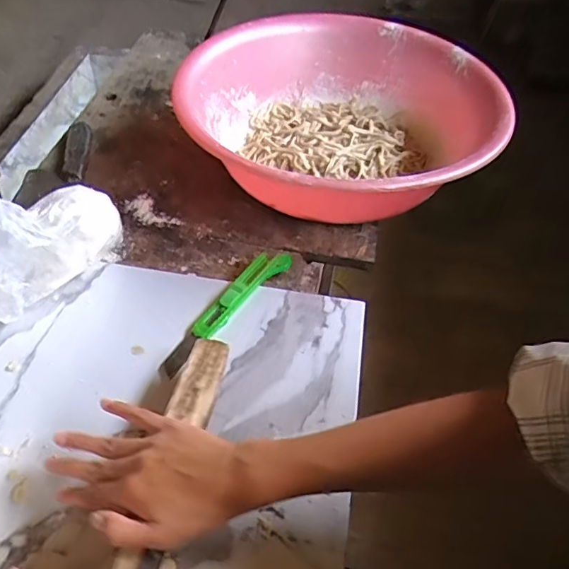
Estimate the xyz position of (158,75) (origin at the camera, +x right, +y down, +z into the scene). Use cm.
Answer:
(-21.3, -35.3, 86.1)

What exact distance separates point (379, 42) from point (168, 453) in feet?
2.367

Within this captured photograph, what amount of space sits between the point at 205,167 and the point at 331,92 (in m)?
0.272

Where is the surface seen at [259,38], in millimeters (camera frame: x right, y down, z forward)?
(-38, -364, 753)

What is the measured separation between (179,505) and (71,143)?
542 millimetres

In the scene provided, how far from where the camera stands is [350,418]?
18.58 inches

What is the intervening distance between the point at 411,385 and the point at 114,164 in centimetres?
96.0

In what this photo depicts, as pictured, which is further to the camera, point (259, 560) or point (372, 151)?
point (372, 151)

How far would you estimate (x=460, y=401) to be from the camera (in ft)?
1.210

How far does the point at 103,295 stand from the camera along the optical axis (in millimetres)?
544

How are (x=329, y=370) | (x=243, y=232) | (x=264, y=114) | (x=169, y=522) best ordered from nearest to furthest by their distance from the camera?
1. (x=169, y=522)
2. (x=329, y=370)
3. (x=243, y=232)
4. (x=264, y=114)

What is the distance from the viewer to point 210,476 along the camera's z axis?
0.360 metres

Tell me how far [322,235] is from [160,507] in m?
0.375

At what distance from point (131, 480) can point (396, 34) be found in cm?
73.7

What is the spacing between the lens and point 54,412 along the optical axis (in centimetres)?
46.1

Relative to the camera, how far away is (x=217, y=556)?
393 millimetres

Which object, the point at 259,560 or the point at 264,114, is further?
the point at 264,114

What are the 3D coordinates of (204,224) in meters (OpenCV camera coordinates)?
(-0.100, -0.075, 0.638)

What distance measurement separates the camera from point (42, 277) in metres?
0.522

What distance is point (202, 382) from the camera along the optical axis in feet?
1.454

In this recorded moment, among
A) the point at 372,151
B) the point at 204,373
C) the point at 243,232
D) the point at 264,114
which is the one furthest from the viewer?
the point at 264,114

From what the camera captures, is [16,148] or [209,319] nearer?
[209,319]

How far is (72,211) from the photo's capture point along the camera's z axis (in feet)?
1.732
